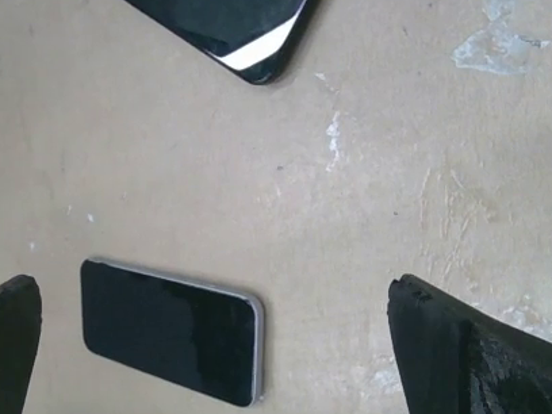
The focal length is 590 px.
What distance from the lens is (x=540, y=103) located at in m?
0.257

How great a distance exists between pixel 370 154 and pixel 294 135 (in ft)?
0.139

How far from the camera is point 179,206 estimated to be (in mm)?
357

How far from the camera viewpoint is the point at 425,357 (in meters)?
0.126

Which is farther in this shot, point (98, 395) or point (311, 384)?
point (98, 395)

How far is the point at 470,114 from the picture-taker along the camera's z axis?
0.271m

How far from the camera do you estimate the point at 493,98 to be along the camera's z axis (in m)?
0.266

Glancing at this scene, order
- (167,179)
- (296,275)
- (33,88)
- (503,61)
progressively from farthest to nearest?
(33,88) → (167,179) → (296,275) → (503,61)

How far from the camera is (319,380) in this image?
12.97 inches

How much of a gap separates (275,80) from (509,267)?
0.480ft

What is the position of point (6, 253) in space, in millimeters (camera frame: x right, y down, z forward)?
(-215, 37, 448)

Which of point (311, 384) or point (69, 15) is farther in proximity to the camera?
point (69, 15)

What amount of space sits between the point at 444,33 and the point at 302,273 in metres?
0.139

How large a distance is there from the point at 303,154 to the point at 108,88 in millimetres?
143

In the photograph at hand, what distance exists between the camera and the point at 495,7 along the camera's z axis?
25.9 centimetres

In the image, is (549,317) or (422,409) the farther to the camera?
(549,317)

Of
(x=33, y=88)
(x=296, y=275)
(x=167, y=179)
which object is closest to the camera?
(x=296, y=275)

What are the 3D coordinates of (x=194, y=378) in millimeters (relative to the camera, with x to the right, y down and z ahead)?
(-52, 108, 363)

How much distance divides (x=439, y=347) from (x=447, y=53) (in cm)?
18.5

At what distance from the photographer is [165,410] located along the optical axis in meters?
0.391

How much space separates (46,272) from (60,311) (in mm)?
31

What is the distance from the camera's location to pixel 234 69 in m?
0.315

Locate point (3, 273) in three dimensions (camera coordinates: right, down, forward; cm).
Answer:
(-22.1, 5.4, 45.5)
